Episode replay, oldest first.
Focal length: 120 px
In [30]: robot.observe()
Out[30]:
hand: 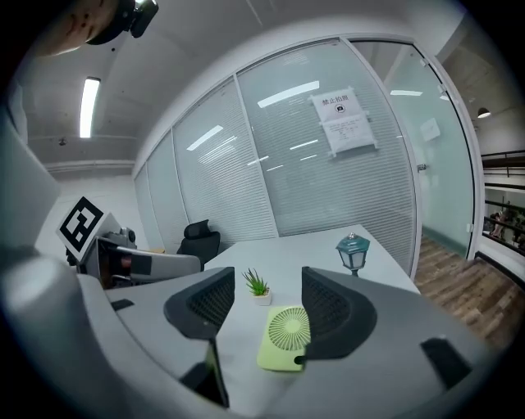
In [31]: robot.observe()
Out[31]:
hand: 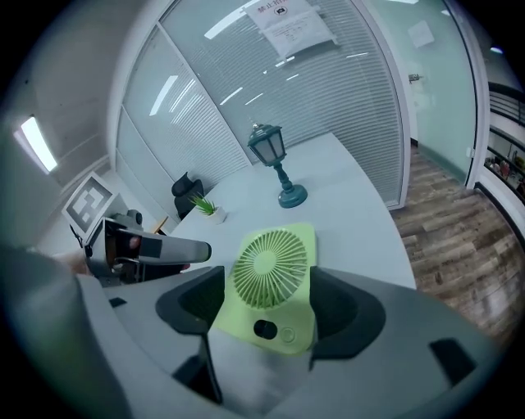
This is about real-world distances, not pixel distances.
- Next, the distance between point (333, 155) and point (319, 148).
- ~14.5 centimetres.
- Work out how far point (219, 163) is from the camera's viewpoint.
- ~98.3 centimetres.
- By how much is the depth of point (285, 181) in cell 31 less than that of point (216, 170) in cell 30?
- 82.4 centimetres.
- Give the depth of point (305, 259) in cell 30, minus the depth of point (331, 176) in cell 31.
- 24.1 centimetres.
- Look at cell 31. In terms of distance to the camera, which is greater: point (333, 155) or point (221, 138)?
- Point (221, 138).
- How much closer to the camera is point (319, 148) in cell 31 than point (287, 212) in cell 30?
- 42.7 centimetres.
